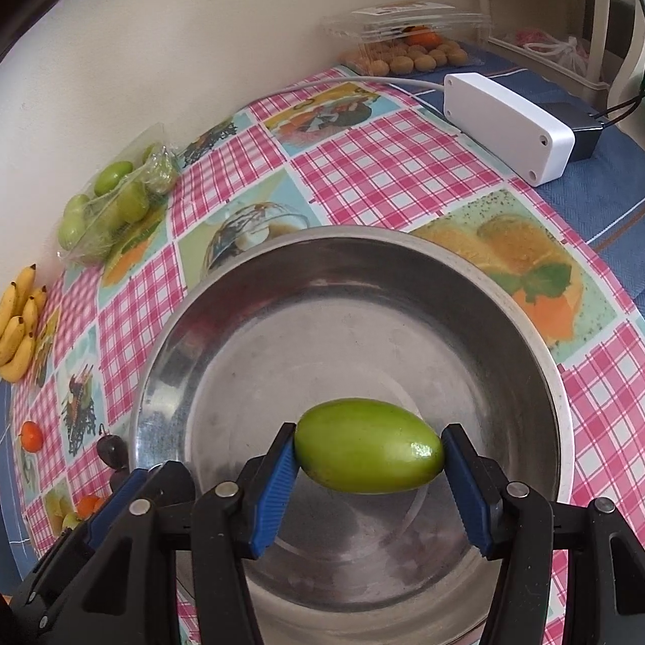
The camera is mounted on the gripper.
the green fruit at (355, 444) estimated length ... 5.2 centimeters
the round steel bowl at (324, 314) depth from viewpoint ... 17.4 centimeters
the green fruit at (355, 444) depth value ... 9.9 centimeters
